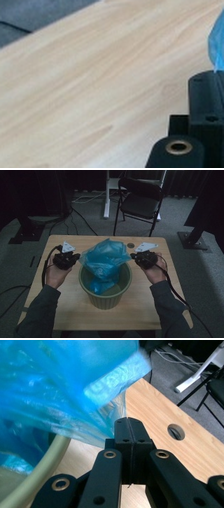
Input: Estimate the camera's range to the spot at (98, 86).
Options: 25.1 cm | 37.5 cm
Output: 37.5 cm
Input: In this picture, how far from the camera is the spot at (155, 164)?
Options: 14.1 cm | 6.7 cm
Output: 6.7 cm
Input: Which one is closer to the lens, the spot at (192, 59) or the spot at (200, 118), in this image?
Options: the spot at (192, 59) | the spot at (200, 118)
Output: the spot at (200, 118)
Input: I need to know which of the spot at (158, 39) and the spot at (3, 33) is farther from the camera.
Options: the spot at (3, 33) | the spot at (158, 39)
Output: the spot at (3, 33)
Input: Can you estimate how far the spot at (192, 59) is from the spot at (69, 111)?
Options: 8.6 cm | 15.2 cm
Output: 15.2 cm
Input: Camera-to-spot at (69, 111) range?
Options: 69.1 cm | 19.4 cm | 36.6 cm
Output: 36.6 cm
